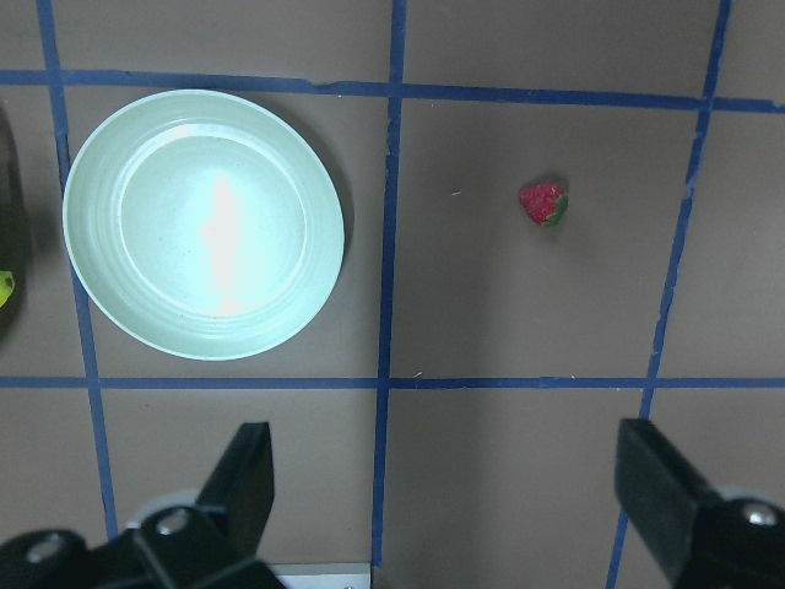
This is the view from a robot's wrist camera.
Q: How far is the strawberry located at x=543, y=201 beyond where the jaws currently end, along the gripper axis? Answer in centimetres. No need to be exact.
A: 28cm
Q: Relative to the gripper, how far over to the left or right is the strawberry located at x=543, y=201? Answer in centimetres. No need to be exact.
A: Right by 9cm
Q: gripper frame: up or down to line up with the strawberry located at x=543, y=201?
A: Up
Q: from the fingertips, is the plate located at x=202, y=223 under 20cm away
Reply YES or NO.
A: NO
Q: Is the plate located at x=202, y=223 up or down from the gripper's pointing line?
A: Up
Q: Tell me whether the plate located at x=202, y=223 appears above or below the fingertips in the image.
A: Above
